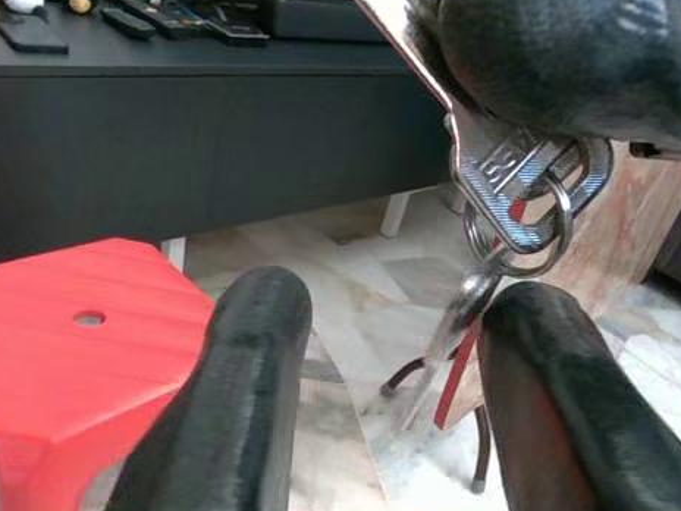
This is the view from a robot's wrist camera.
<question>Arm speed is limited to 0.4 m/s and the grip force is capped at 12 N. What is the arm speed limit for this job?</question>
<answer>0.4 m/s</answer>
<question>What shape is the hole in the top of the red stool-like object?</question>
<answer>Round</answer>
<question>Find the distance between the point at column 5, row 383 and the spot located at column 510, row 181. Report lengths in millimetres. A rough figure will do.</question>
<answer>approx 544 millimeters</answer>
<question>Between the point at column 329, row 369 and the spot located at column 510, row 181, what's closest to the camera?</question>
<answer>That's the spot located at column 510, row 181.</answer>
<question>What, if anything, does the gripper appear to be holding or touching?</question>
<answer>It does not clearly hold anything between its two lower fingers, though a metal piece with rings hangs close to the dark part at the upper right.</answer>
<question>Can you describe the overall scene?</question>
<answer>Black gripper fingers reach into an indoor room with a pale marble-look floor. A bright red stool-like object is at the left, a dark table with items on top stands behind, and a shiny metal piece with rings hangs at the upper right.</answer>
